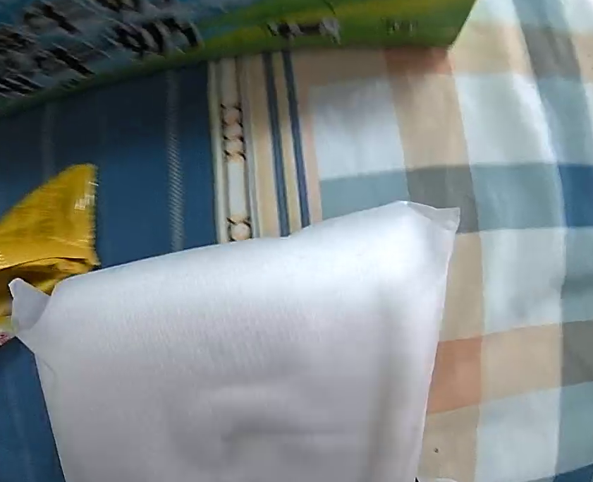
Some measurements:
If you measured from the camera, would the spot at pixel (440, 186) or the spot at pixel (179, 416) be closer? The spot at pixel (179, 416).
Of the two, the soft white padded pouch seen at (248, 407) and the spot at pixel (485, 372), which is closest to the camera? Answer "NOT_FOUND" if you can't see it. The soft white padded pouch seen at (248, 407).
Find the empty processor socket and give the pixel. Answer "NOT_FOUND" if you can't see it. NOT_FOUND
